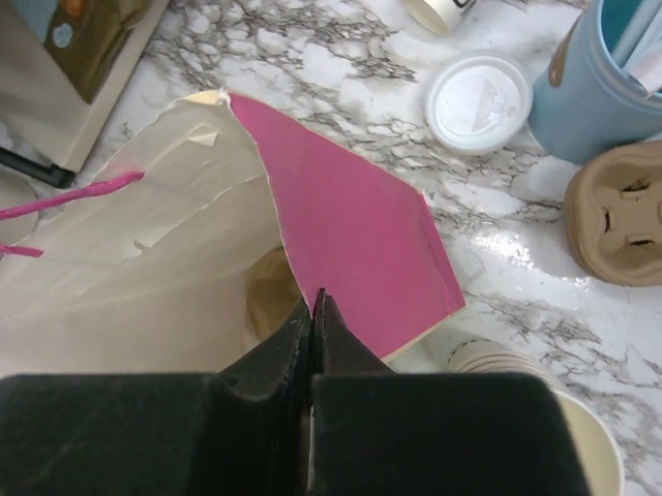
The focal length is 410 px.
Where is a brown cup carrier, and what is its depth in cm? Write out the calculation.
Position in the image: (614, 193)
Edges: (613, 150), (613, 282)
Size in pixels = 282 - 150 = 132 px
Real size: about 9.9 cm
Depth = focal length * real size / size in pixels = 410 * 9.9 / 132 = 30.8 cm
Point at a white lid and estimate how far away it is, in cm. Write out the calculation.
Position in the image: (481, 95)
Edges: (446, 67), (510, 137)
Size in pixels = sqrt((510 - 446)^2 + (137 - 67)^2) = 95 px
Real size: about 9.0 cm
Depth = focal length * real size / size in pixels = 410 * 9.0 / 95 = 38.8 cm
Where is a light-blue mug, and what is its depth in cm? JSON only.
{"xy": [590, 111], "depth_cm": 28.5}
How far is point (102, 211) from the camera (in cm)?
17.6
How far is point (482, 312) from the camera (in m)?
0.397
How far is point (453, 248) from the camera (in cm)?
40.3
